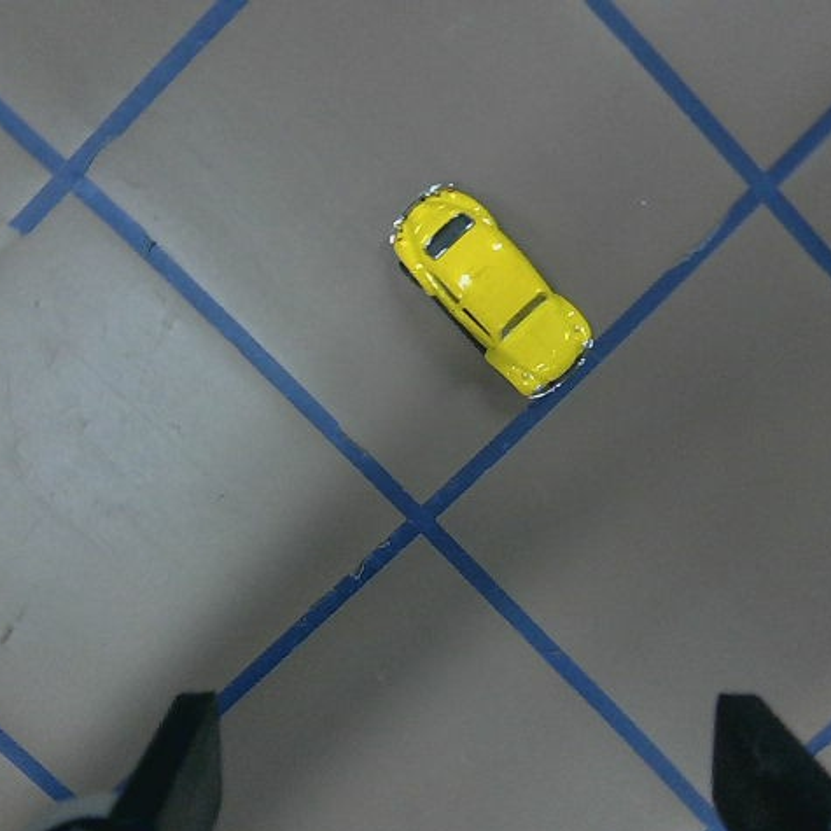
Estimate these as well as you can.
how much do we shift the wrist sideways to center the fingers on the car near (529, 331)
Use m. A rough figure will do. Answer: right 0.05
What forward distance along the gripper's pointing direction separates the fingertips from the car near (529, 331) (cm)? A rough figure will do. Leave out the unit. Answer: 21
